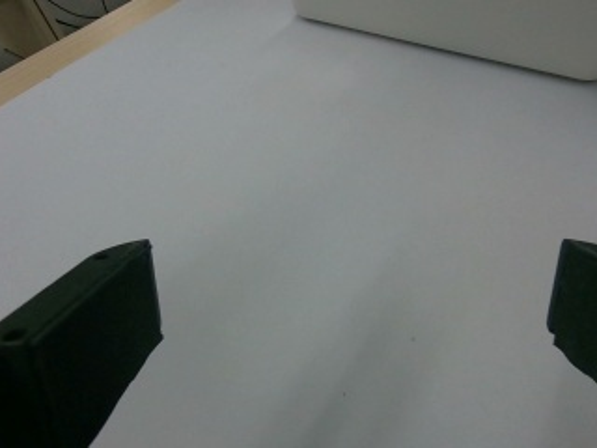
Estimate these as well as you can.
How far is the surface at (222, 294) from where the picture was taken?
8.2 inches.
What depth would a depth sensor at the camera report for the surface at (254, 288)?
8.2 inches.
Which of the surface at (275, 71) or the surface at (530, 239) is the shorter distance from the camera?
The surface at (530, 239).
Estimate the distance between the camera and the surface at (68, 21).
73.2 inches.
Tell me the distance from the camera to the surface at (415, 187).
9.4 inches.
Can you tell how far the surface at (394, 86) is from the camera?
11.9 inches.
